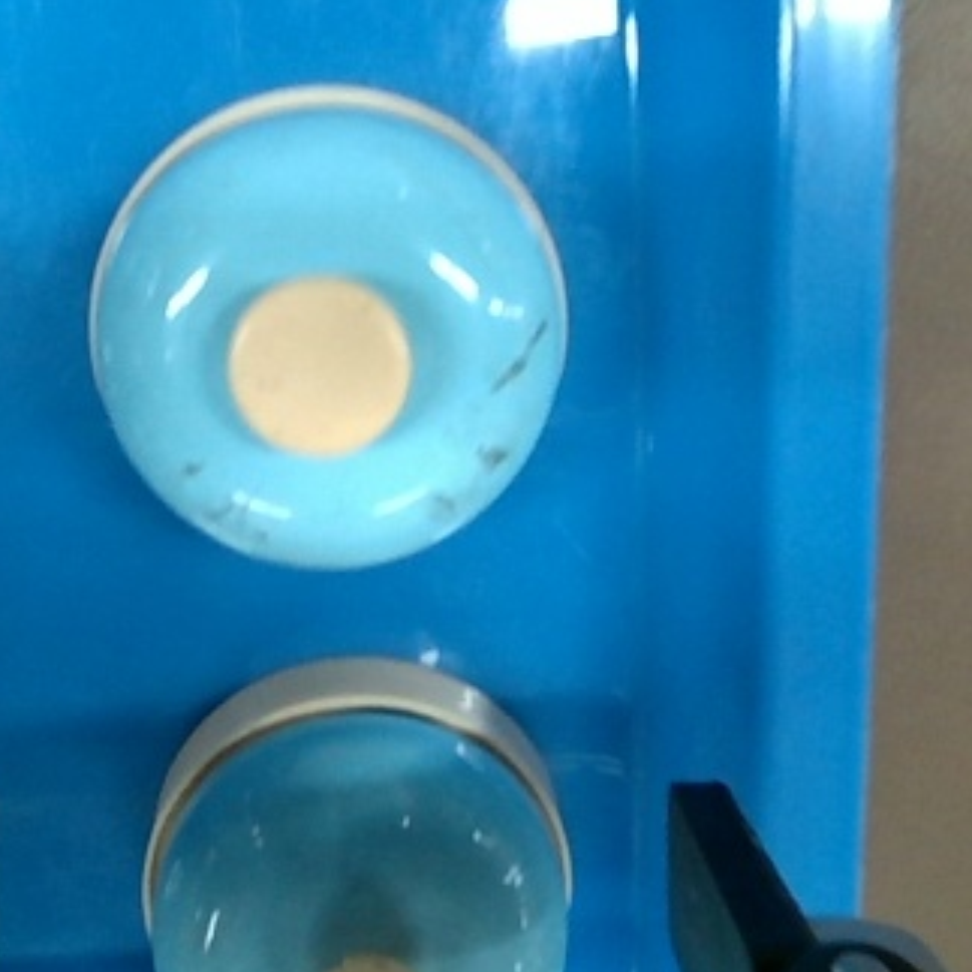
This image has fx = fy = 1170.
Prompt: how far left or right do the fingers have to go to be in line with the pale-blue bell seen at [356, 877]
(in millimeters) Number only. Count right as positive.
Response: +5

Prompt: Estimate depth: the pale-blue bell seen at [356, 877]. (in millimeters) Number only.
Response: 148

